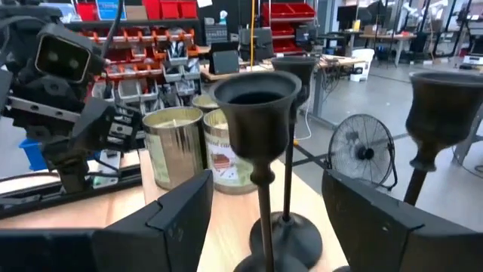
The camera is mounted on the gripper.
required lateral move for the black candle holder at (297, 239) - right
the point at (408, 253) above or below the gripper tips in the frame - below
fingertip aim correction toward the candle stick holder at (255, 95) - 0.006 meters to the left / 0.037 meters up
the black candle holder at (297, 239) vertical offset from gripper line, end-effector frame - 0.105 meters down
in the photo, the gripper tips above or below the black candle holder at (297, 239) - above
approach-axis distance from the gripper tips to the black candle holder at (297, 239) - 0.075 meters
